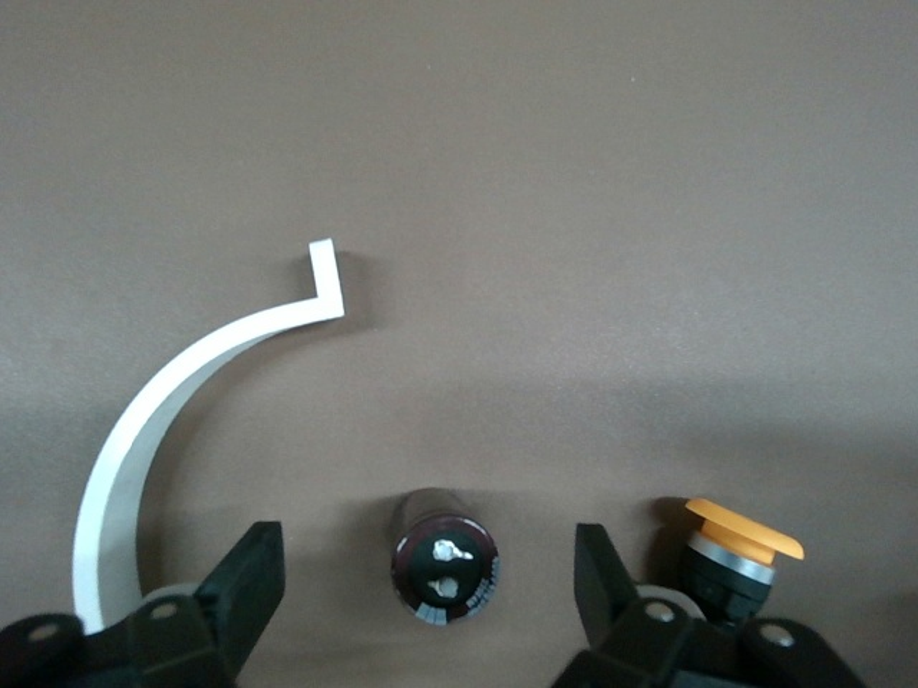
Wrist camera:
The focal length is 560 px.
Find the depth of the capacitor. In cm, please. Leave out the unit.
14.8
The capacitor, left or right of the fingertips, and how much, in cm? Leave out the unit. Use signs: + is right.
+0.6
